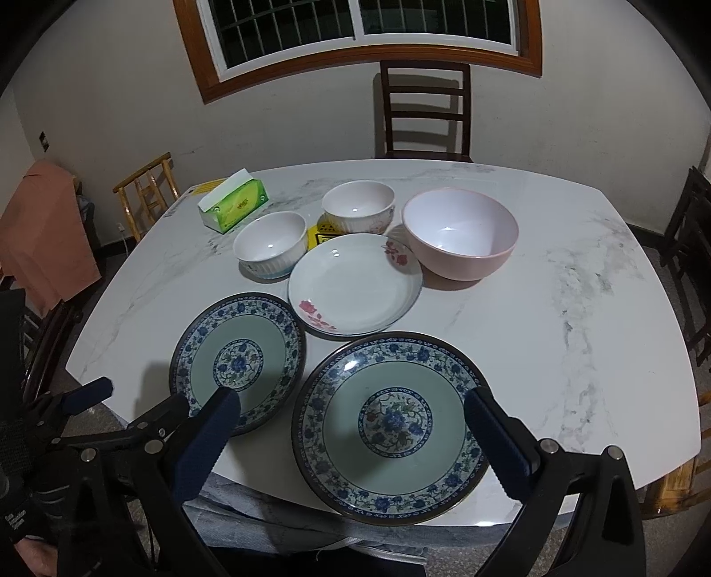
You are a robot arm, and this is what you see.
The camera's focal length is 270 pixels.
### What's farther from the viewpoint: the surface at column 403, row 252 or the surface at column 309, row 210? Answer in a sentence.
The surface at column 309, row 210 is deeper.

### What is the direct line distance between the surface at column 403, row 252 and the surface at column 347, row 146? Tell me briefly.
roughly 39.3 inches

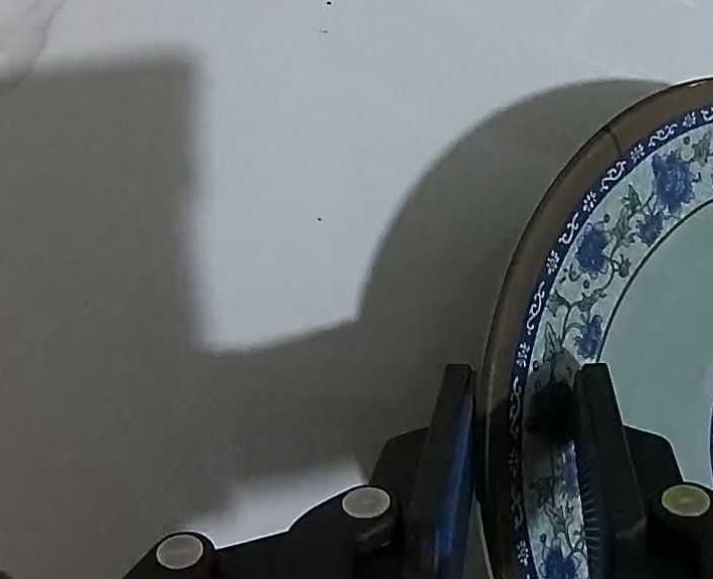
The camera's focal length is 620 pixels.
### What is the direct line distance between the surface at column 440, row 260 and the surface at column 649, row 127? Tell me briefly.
roughly 2.5 inches

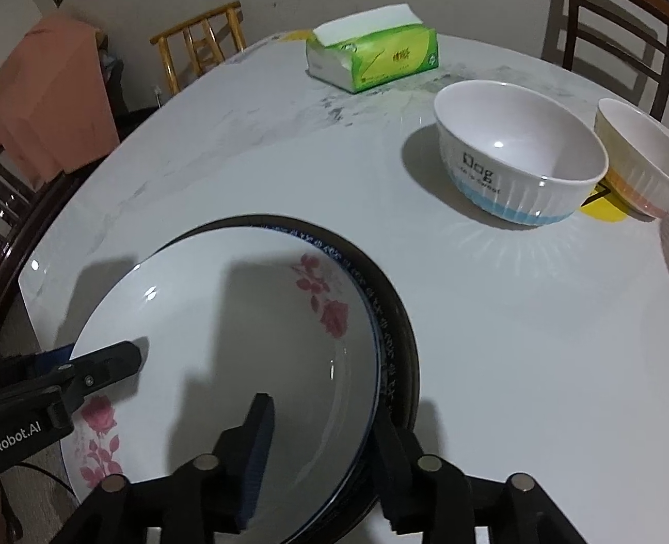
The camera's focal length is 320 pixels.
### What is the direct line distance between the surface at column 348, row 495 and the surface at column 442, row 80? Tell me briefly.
roughly 15.4 inches

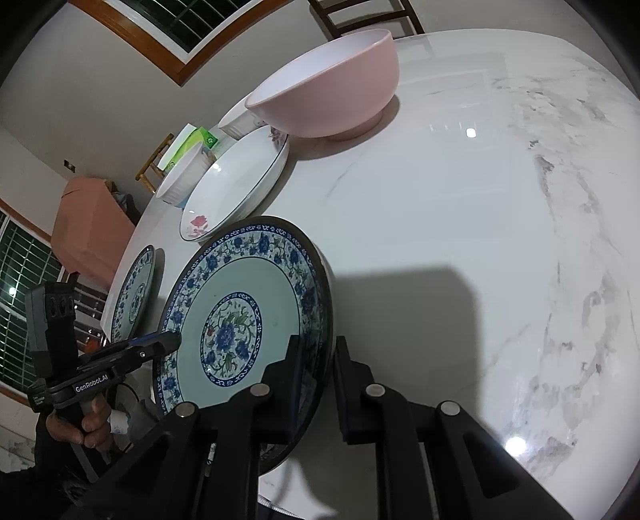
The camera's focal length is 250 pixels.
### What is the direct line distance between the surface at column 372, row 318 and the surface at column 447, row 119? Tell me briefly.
roughly 7.0 inches

